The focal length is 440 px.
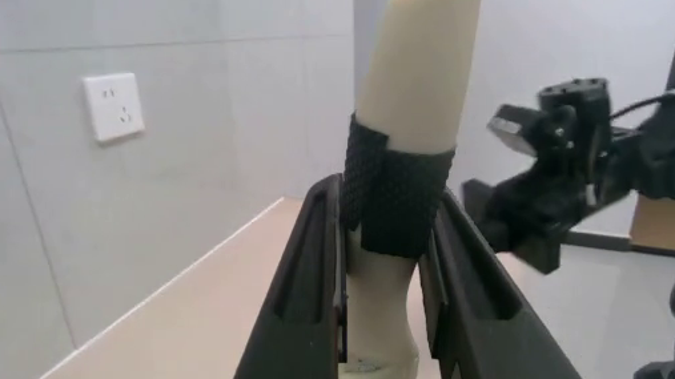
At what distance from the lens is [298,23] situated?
1.20 meters

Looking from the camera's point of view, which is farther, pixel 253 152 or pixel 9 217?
pixel 253 152

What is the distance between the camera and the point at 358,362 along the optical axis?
109 millimetres

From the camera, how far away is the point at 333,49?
4.867 feet

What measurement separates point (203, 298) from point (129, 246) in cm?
15.7

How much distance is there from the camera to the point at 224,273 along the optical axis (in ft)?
2.84

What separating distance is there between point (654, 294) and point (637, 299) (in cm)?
16.1

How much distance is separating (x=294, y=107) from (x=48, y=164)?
2.504ft

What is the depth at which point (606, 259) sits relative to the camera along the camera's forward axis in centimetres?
256.3

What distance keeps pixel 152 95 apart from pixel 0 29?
9.55 inches

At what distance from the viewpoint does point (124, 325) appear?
2.247 feet

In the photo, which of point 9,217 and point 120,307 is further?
point 120,307

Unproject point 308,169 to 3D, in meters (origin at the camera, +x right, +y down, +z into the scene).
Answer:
(-0.092, -0.062, 1.382)

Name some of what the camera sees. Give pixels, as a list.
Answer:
- utensil (413, 60)

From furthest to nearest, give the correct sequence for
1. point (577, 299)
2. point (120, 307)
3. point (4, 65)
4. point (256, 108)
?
1. point (577, 299)
2. point (256, 108)
3. point (120, 307)
4. point (4, 65)

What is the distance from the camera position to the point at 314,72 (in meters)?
1.36

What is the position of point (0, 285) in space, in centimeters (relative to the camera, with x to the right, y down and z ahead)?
(-39.3, 11.2, 50.6)

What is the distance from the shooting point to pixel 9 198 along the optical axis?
1.674ft
